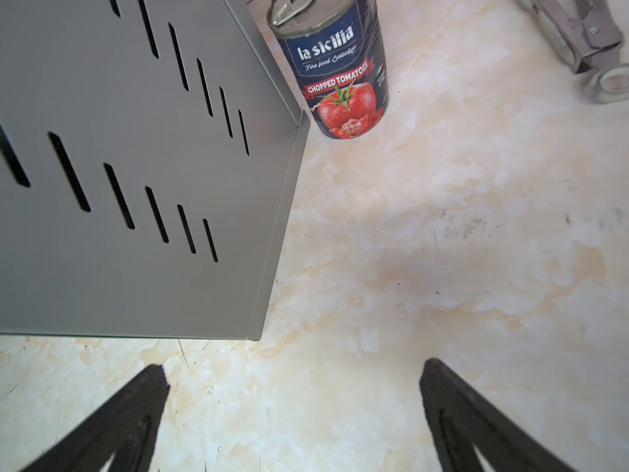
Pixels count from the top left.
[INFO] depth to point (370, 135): 10 in
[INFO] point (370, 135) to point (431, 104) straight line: 2 in
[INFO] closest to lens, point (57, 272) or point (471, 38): point (57, 272)
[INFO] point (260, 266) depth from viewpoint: 8 in
